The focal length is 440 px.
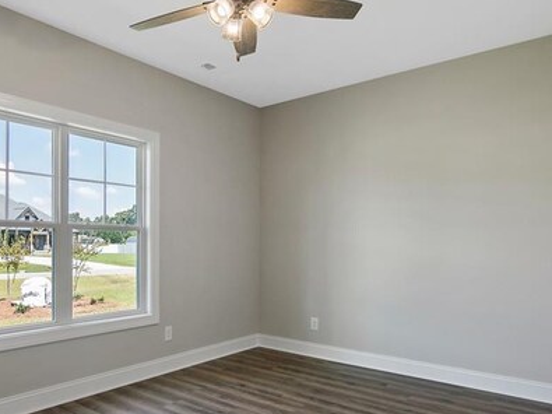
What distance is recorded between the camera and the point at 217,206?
476 cm

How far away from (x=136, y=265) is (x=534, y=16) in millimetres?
3626

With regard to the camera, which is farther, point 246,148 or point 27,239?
point 246,148

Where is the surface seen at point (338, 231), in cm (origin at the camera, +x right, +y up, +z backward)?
(64, -27, -478)

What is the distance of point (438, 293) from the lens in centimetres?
416

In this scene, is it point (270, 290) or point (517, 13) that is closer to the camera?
point (517, 13)

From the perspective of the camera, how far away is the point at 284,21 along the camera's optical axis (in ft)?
11.1

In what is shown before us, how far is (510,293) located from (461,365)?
749 millimetres

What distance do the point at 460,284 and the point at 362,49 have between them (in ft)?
7.11

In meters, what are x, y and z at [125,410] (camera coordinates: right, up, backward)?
(-1.10, -1.48, -3.01)

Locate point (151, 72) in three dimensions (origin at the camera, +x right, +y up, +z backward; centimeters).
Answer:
(-116, 124, -409)

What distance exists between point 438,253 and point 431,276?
21 cm

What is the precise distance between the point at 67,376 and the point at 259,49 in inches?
121

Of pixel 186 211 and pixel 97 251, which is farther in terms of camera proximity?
pixel 186 211

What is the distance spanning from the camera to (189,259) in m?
4.38

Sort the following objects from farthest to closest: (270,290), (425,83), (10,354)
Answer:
(270,290), (425,83), (10,354)

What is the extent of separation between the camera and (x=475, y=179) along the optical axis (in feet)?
13.4

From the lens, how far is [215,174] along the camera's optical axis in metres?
4.77

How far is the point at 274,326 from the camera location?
16.9ft

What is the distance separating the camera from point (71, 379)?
3.21 meters

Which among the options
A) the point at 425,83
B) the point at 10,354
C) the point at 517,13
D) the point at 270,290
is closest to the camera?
the point at 10,354

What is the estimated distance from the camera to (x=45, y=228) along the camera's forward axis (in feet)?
10.6

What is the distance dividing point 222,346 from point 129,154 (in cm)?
225
